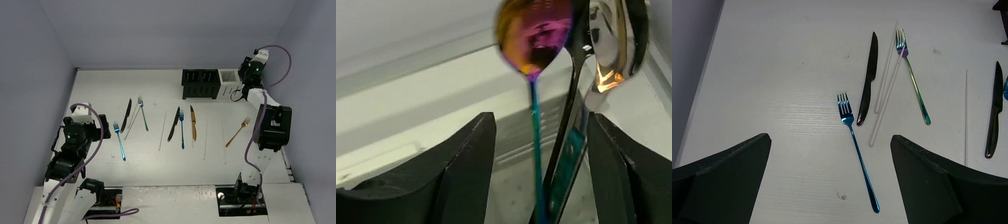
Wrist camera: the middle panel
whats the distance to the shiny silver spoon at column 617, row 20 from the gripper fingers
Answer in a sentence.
The distance from the fingertips to the shiny silver spoon at column 617, row 20 is 0.058 meters.
